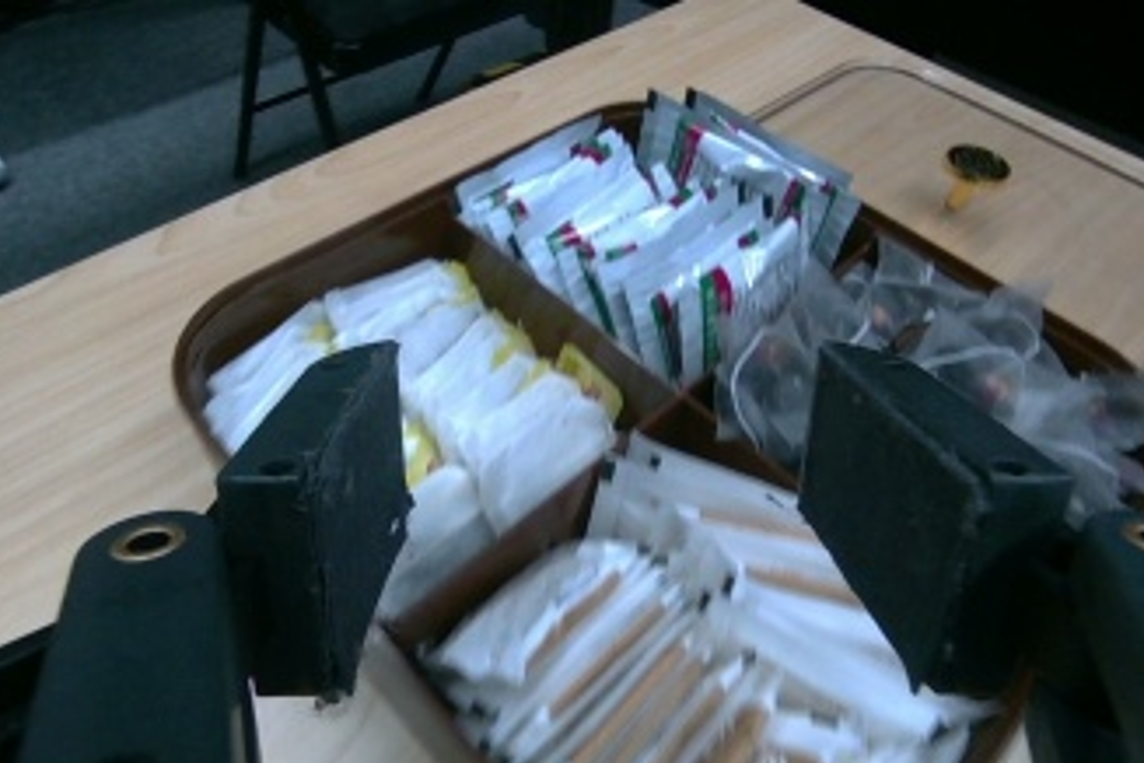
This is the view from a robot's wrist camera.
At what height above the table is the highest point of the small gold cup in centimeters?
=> Its top is 3.3 cm up.
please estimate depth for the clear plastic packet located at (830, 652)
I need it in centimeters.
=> Its depth is about 20.3 cm.
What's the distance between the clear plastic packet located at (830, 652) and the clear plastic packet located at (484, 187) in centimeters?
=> Roughly 21.5 cm in a straight line.
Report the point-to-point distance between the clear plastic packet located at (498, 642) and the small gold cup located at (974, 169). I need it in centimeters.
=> The distance is about 34.9 cm.
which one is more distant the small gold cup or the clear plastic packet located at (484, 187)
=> The small gold cup, it's more distant.
